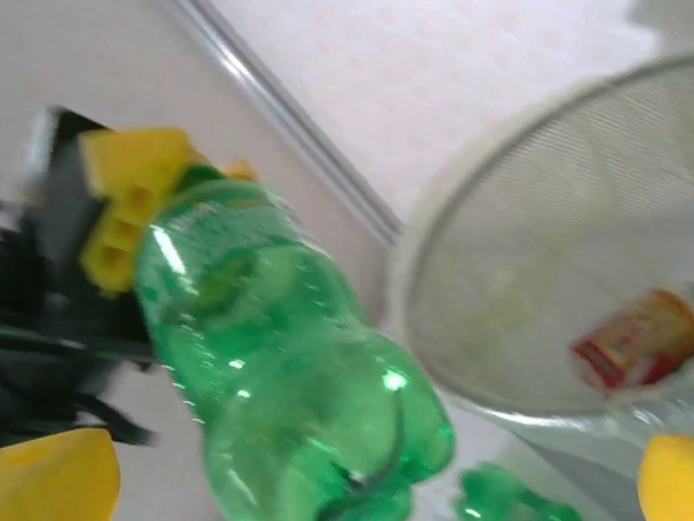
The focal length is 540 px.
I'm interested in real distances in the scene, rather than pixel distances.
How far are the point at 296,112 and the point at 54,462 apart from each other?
0.816 m

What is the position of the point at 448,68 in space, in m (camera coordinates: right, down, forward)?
(0.120, -0.227, 0.630)

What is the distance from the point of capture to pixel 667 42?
0.471m

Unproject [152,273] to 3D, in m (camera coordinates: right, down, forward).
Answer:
(-0.058, 0.004, 0.164)

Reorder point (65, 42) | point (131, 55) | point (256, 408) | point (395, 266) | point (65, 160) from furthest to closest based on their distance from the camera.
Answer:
point (131, 55)
point (65, 42)
point (395, 266)
point (65, 160)
point (256, 408)

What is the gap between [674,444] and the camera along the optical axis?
83 mm

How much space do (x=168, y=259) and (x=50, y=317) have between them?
73 mm

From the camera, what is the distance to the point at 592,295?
43.4 centimetres

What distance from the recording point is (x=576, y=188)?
40.7 centimetres

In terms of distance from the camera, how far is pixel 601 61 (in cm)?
51.9

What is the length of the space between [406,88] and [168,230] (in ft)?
1.919

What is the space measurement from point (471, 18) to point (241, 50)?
1.239 feet

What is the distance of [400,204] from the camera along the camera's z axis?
919 mm

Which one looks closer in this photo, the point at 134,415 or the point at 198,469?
the point at 134,415

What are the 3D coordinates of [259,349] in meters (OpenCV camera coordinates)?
(-0.022, 0.022, 0.138)

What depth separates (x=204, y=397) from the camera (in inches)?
5.51

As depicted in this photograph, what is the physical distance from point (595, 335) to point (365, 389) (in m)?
0.353

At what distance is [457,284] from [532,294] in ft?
0.267

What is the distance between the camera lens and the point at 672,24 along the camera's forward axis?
17.98 inches

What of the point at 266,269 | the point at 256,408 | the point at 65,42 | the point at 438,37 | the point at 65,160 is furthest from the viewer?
the point at 65,42

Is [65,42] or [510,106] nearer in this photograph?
[510,106]

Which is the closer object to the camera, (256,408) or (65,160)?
(256,408)

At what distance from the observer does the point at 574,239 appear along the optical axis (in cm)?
42.4
